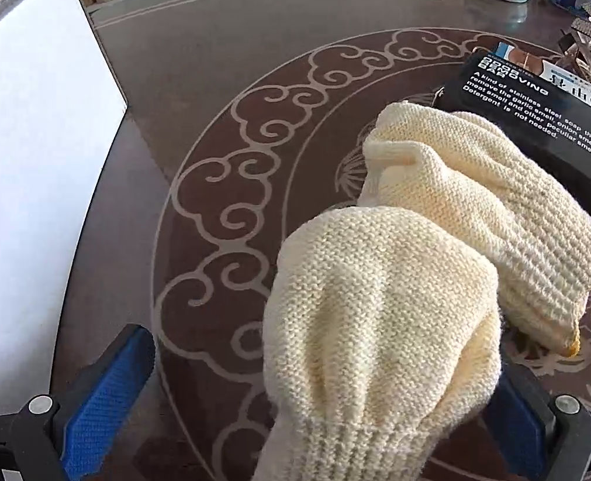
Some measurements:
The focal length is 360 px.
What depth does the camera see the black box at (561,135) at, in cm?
roughly 11.3cm
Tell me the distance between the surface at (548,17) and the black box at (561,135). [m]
roughly 0.265m
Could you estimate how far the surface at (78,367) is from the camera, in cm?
roughly 12.1cm
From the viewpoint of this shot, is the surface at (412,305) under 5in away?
yes
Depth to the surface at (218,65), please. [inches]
roughly 8.4in
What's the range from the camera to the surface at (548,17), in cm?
roughly 24.3cm
